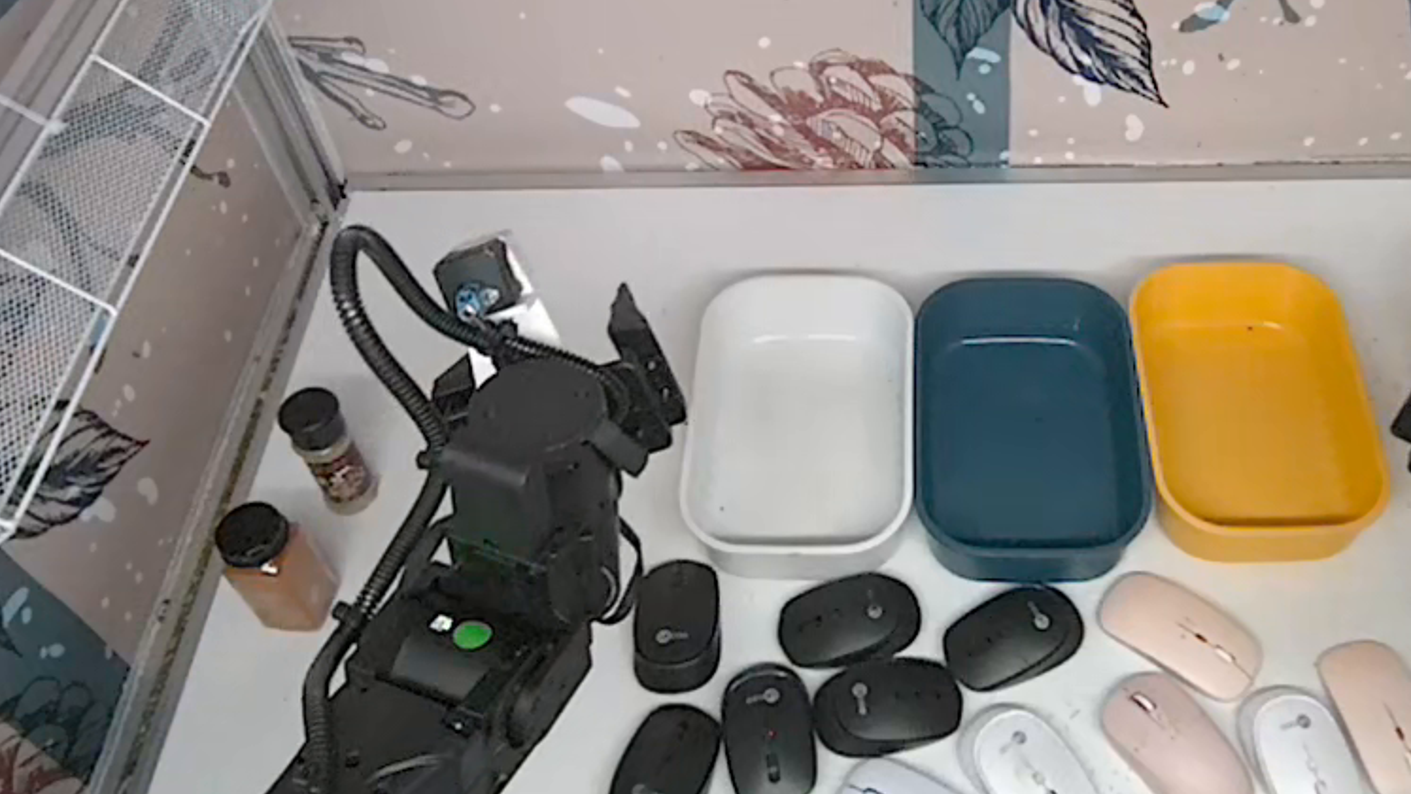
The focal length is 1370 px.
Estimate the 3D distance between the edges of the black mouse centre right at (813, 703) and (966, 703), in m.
0.10
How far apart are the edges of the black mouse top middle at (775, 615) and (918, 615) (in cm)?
9.9
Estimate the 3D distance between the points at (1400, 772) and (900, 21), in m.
0.69
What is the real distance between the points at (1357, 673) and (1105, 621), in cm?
16.9
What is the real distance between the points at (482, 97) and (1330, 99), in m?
0.76
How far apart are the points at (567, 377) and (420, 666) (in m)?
0.13
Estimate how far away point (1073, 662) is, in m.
0.93
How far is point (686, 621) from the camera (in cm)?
93.9
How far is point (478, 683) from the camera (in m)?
0.56
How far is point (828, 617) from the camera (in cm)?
93.6
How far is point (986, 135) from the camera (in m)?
1.25
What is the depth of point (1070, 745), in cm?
88.8
